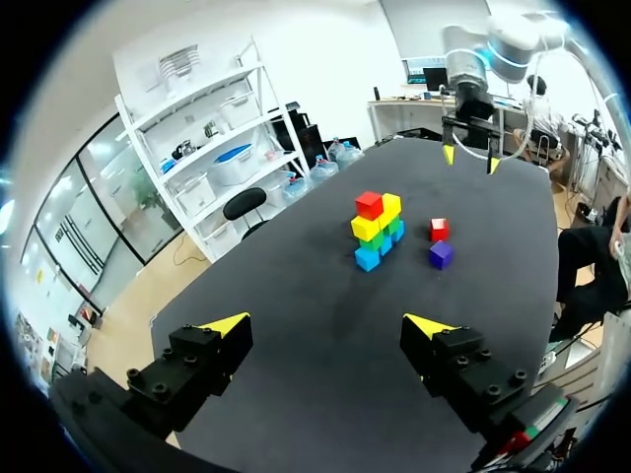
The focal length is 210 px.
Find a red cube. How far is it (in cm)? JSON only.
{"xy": [369, 202], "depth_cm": 29.3}
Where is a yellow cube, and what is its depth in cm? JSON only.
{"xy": [367, 229], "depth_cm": 30.5}
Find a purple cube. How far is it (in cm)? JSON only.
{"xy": [441, 253], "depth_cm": 29.3}
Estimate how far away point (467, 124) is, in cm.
29.4
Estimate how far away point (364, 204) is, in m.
0.30
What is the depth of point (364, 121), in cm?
260.1
